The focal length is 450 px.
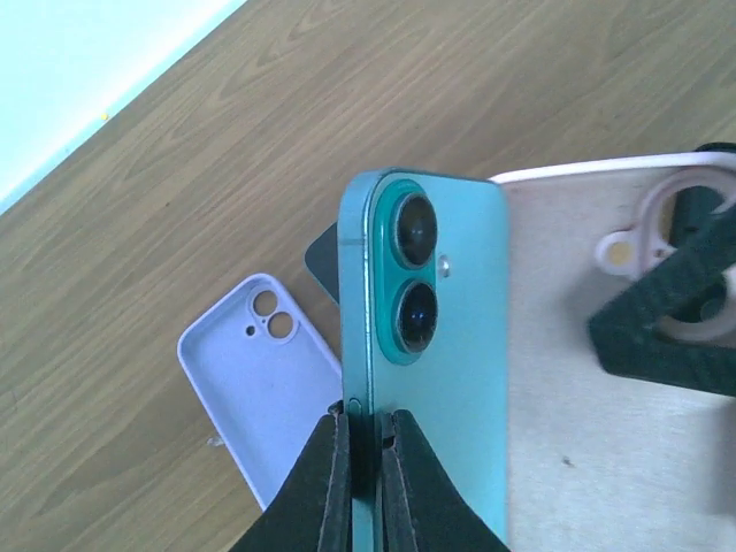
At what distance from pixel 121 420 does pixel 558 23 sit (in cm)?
36.8

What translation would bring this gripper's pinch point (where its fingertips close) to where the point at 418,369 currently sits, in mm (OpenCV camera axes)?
(11, -14, 7)

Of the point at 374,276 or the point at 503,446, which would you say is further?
the point at 503,446

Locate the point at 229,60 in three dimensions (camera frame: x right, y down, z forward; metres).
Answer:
(-0.104, -0.167, 0.340)

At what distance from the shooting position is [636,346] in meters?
0.11

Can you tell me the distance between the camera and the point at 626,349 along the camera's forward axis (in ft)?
0.35

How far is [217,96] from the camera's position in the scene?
13.08 inches

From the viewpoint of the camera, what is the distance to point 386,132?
28.9 cm

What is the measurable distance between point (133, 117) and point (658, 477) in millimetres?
389

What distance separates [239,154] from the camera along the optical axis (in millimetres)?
312

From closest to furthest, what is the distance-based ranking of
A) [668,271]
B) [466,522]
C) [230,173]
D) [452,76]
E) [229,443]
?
[466,522] → [668,271] → [229,443] → [452,76] → [230,173]

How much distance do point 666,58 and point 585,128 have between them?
0.203 ft

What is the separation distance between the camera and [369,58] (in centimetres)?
30.8

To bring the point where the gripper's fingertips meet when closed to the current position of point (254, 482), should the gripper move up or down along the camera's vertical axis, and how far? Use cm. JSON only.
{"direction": "down", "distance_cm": 7.2}

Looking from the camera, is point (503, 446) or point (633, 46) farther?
point (633, 46)

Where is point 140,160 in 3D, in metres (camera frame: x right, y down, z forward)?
(-0.168, -0.089, 0.333)

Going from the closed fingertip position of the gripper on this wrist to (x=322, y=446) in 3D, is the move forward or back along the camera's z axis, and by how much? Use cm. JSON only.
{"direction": "back", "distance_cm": 2.0}

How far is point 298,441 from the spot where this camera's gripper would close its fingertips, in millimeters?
161

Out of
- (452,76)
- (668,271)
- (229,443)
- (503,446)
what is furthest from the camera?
(452,76)

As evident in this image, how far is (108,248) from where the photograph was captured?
31.7 cm

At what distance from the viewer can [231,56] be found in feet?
1.12

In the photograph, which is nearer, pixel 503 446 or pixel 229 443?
pixel 503 446

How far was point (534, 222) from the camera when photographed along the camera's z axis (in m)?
0.13

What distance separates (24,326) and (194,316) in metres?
0.14

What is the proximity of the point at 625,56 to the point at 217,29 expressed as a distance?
292 mm

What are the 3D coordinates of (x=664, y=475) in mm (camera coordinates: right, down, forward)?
(82, 54, 123)

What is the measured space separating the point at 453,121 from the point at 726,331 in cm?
21.9
